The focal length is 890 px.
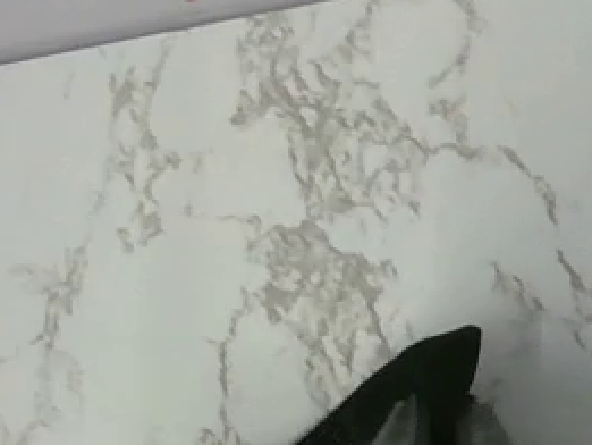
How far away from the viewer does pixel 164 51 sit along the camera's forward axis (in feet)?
0.69

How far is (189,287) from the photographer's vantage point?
0.629 feet

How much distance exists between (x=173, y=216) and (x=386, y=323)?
0.190 ft

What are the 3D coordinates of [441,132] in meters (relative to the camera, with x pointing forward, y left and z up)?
(0.165, -0.027, 0.017)

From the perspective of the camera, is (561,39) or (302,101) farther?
(302,101)

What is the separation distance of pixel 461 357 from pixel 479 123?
4.3 cm

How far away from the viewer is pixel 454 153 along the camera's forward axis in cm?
16.2

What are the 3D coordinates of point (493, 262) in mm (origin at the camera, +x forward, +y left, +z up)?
(153, -35, -7)

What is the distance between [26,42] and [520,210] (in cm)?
13.5

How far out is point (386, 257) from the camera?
0.545ft

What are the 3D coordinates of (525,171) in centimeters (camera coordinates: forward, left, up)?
(15.3, -4.0, 0.9)

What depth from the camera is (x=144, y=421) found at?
0.19 meters

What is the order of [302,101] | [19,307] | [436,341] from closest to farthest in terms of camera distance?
[436,341] → [302,101] → [19,307]

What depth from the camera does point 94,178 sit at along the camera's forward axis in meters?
0.21

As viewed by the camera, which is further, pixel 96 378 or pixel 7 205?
pixel 7 205

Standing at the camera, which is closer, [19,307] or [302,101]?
[302,101]

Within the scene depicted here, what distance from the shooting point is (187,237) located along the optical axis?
0.20 meters

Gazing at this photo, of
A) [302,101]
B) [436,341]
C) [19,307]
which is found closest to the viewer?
[436,341]

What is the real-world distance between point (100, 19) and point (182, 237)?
0.06 metres

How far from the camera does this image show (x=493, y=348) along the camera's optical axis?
150mm

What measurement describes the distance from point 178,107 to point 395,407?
0.302 ft

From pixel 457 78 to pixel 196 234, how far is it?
6.5 cm

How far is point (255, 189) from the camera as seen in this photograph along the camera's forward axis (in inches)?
7.36
